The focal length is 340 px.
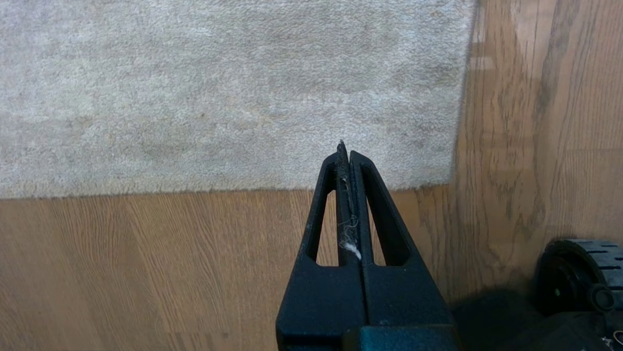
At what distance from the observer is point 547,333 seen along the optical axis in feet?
1.05

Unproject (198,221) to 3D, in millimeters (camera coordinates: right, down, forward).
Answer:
(-175, 72, 521)

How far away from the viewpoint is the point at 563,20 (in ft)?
1.28

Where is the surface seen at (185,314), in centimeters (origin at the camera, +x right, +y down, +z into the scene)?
(-22.4, 24.8, 59.3)

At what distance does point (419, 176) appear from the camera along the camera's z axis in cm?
44.6

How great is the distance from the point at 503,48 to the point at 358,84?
0.18 meters

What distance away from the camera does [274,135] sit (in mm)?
455

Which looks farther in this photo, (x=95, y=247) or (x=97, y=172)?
(x=95, y=247)

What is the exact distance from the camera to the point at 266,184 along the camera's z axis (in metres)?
0.48

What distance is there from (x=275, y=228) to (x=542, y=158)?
1.290 feet

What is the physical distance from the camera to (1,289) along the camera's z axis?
607mm

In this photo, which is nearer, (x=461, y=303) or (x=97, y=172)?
(x=97, y=172)

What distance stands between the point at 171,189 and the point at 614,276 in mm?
584

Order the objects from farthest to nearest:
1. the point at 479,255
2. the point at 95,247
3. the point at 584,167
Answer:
the point at 95,247
the point at 479,255
the point at 584,167

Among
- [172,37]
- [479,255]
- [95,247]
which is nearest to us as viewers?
[172,37]

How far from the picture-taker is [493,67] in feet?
1.36

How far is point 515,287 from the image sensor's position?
1.737 ft

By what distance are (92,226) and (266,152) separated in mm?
321

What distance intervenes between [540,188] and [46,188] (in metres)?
0.73

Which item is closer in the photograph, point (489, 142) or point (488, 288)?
point (489, 142)

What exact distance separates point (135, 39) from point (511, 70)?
1.547ft

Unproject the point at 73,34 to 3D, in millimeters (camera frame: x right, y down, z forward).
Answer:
(-299, -176, 427)

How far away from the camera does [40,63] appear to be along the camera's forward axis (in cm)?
44.4
